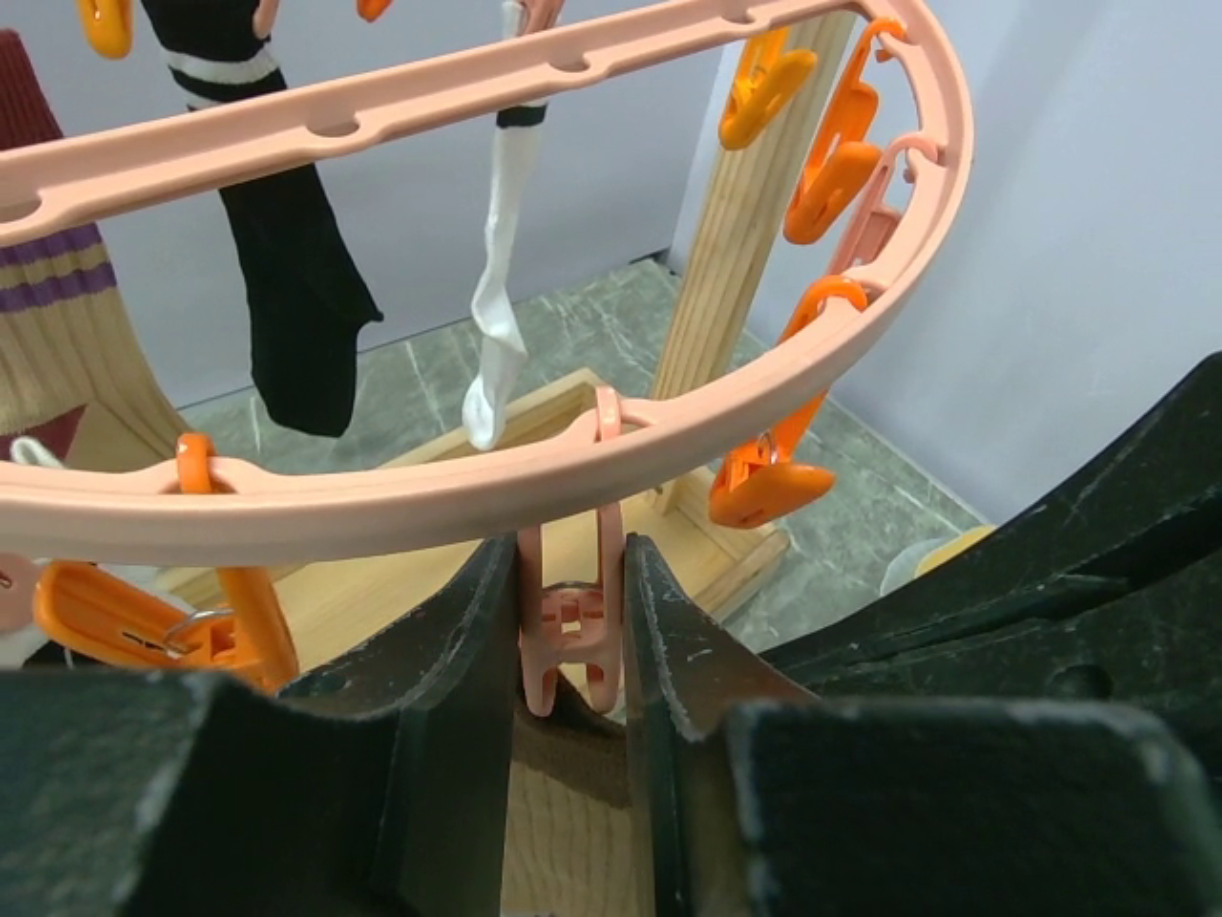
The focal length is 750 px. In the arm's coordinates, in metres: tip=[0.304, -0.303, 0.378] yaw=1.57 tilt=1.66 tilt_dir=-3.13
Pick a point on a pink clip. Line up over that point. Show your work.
Pink clip: pixel (592, 606)
Spot straight below the gripper: (578, 552)
Error right in the image ~ 0.003 m
Error up in the image ~ -0.012 m
Image right, in the arm's axes = (cos(yaw), sin(yaw)) = (cos(1.57), sin(1.57)) = (0.001, 1.000)
Image up, in the arm's axes = (-sin(yaw), cos(yaw)) = (-1.000, 0.001)
Move = error right * image right + error up * image up = 0.003 * (0.001, 1.000) + (-0.012) * (-1.000, 0.001) = (0.012, 0.003) m
Goal = tip + move = (0.304, -0.303) + (0.012, 0.003) = (0.316, -0.300) m
Length of the move = sqrt(0.012**2 + 0.003**2) = 0.012 m
Lined up already (within 0.02 m)? 0.012 < 0.02, so yes
